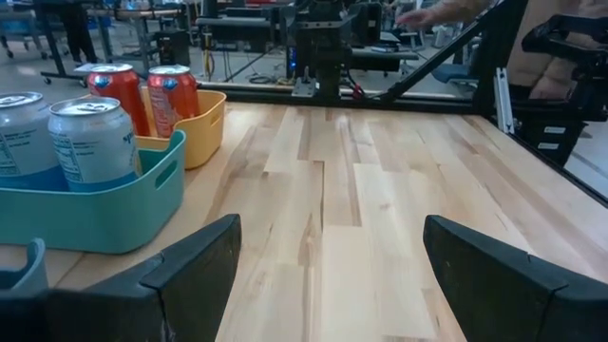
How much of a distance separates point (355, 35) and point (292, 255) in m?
0.372

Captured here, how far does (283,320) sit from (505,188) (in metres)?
0.360

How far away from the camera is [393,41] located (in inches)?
47.82

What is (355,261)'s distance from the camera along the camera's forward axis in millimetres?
293

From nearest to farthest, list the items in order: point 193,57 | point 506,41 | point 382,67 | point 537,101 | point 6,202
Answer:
point 6,202, point 506,41, point 537,101, point 382,67, point 193,57

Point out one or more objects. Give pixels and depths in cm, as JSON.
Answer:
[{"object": "red cans", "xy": [171, 97], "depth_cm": 42.0}, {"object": "silver can", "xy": [93, 141], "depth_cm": 26.2}]

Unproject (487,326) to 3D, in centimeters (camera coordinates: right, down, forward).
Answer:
(4.5, 3.8, 7.6)

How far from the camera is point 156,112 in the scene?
43.2cm

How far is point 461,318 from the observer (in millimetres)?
86

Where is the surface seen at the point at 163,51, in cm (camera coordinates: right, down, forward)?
(-211.0, -181.1, 451.8)

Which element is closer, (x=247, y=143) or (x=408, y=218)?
(x=408, y=218)

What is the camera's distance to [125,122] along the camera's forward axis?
0.288m

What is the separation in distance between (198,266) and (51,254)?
0.305 metres

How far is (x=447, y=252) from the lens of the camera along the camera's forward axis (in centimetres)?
9.1

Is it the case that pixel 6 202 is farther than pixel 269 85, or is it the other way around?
pixel 269 85

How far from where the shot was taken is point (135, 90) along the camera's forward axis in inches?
17.31

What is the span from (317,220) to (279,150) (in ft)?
0.620

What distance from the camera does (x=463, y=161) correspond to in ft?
1.624
